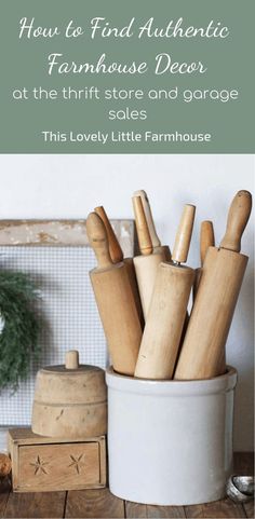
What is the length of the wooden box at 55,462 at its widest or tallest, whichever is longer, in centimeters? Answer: 14.4
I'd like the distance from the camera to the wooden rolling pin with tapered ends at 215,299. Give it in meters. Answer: 2.053
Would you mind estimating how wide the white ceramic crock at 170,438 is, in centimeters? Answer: 21.5
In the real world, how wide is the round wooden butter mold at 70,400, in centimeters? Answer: 11.2
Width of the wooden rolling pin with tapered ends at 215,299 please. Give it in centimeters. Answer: 5.7
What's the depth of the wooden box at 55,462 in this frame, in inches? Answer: 83.3
